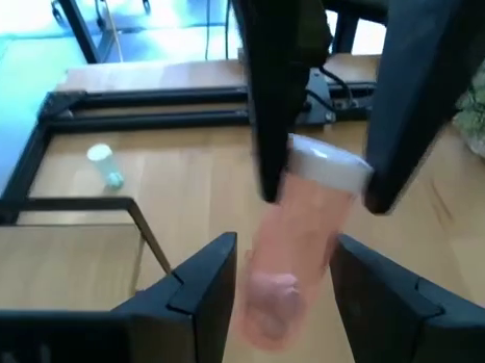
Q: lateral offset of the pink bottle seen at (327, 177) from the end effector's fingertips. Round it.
Something like 1 cm right.
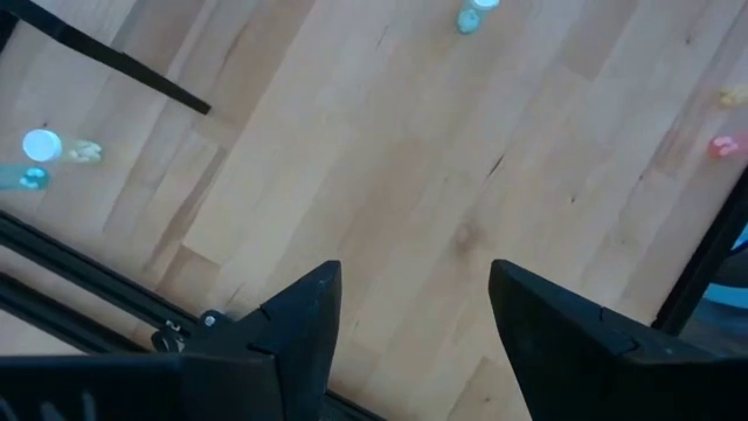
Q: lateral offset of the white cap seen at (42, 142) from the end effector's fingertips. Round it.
Something like 29 cm left.
